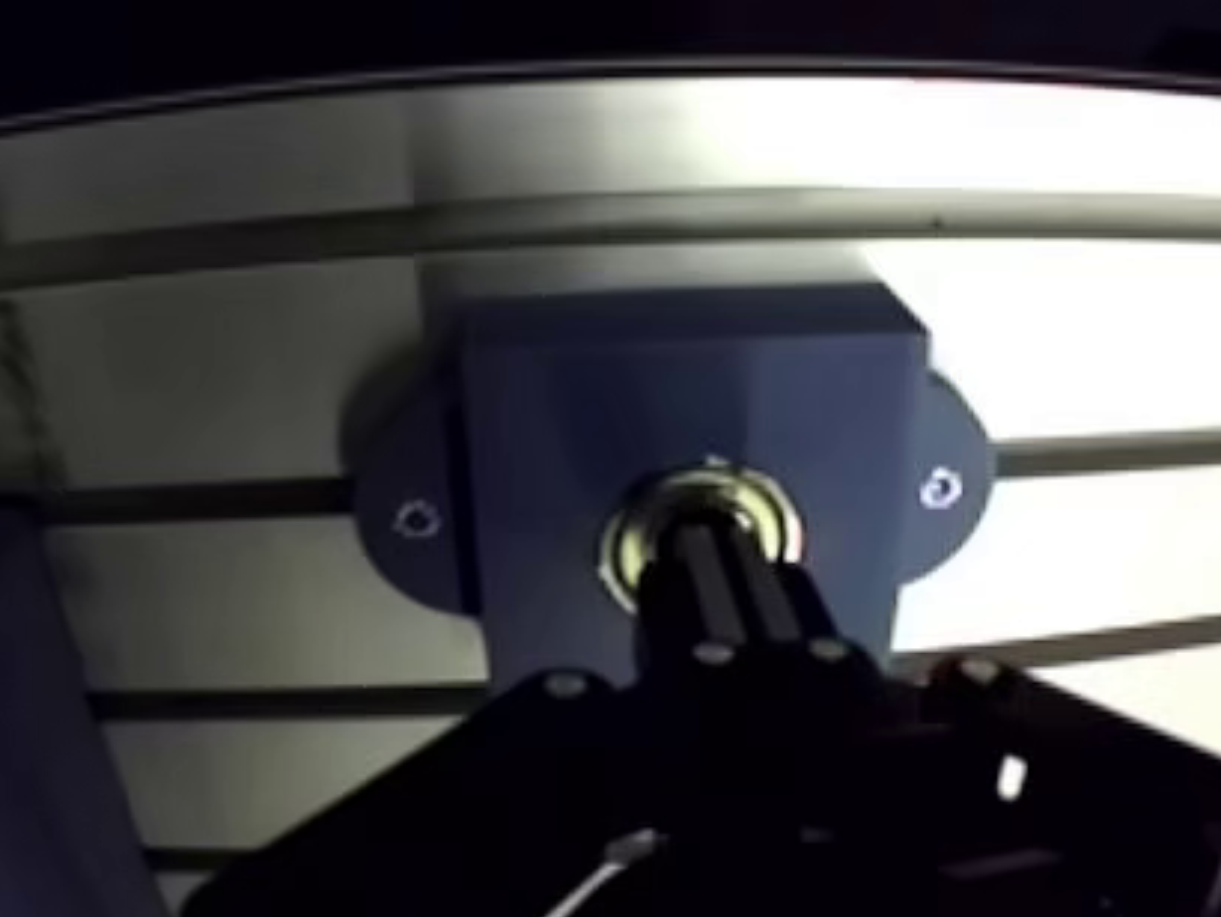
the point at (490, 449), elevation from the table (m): 0.027
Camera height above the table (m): 0.187
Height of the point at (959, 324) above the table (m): 0.000
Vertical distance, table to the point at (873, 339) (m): 0.024
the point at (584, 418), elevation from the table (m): 0.026
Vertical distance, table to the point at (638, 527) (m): 0.030
